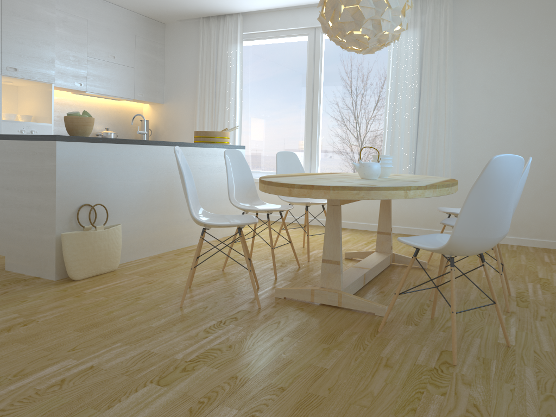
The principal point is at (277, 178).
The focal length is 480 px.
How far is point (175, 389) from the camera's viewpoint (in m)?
1.76

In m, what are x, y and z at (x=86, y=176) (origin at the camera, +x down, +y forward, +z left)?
(-0.01, 3.32, 1.33)

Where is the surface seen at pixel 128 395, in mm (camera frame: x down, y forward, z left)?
(770, 1703, 530)

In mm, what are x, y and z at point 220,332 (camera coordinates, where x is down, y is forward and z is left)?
(747, 2332, 281)

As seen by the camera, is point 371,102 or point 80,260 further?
point 371,102

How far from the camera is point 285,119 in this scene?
625 cm

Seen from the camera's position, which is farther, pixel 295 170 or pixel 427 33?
pixel 427 33

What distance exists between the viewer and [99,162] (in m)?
3.42

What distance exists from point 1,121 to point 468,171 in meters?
4.79

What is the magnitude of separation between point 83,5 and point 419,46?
12.8 ft

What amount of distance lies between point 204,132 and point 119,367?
3277mm

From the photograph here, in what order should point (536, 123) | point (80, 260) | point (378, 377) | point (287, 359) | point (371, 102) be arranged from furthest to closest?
1. point (371, 102)
2. point (536, 123)
3. point (80, 260)
4. point (287, 359)
5. point (378, 377)

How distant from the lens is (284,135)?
20.6 ft

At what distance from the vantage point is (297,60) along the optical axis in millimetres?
6150

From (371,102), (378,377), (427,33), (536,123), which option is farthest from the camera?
(371,102)

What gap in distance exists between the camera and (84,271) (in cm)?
318

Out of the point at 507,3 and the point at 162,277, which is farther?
the point at 507,3

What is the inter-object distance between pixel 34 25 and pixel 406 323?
457 centimetres

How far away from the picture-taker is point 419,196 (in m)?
2.56

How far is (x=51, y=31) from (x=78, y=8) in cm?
69

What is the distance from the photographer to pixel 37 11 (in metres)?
4.91

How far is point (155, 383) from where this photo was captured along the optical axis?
70.9 inches

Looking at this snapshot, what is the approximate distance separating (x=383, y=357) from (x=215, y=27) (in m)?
5.41
